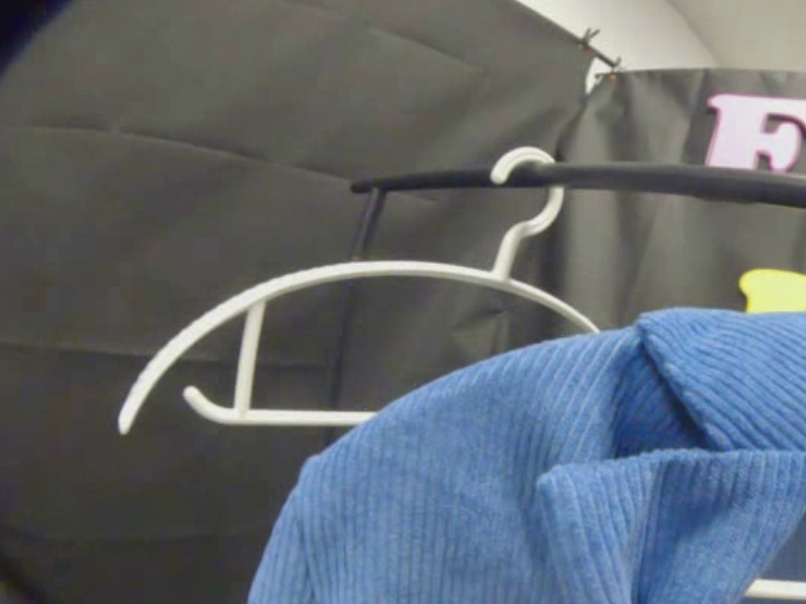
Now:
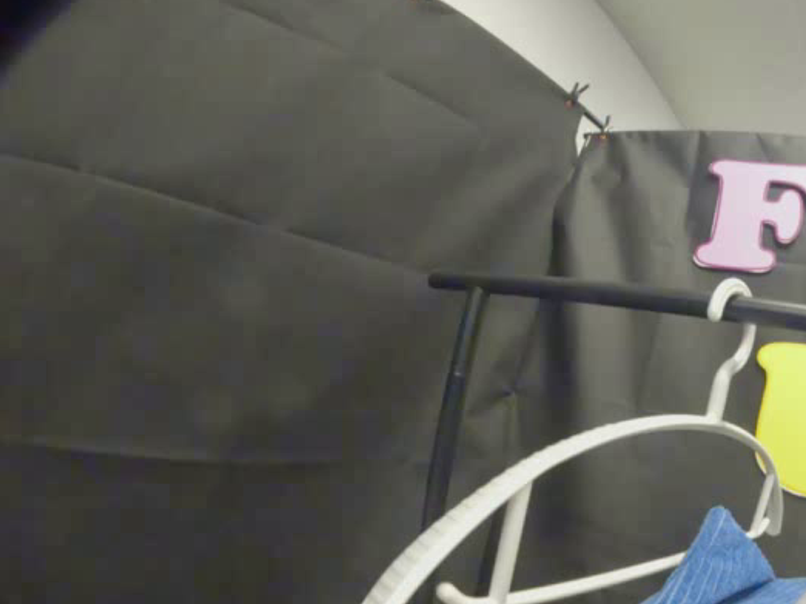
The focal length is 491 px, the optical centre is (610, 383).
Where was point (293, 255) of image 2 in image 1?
[293, 188]
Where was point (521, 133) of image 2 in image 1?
[527, 74]
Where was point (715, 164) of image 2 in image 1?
[715, 98]
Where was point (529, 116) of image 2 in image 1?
[536, 59]
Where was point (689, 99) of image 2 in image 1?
[730, 48]
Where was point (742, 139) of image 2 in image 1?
[744, 75]
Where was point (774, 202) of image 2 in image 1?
[770, 134]
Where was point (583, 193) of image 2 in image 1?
[586, 127]
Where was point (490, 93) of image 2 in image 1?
[494, 38]
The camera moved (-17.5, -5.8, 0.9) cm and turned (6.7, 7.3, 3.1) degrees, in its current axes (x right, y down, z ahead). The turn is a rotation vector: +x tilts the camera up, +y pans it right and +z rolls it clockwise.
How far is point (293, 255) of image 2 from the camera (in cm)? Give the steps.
Same point in image 1: (293, 188)
Lens distortion: too large to triangulate
Depth by eye ≈ 64.3 cm
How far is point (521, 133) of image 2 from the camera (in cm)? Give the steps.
Same point in image 1: (527, 74)
Lens distortion: too large to triangulate
Depth by eye ≈ 110.3 cm
